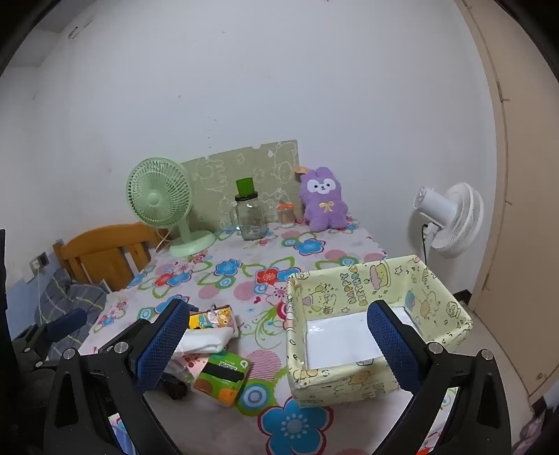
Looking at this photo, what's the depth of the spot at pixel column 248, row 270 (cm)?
50.7 centimeters
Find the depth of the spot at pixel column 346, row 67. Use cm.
55.3 centimeters
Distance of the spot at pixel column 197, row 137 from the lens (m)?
0.664 meters
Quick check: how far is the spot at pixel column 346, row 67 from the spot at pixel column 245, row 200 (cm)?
60.0 centimeters
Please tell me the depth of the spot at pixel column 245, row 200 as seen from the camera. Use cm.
61.8 centimeters
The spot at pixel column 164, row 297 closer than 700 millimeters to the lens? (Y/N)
Y
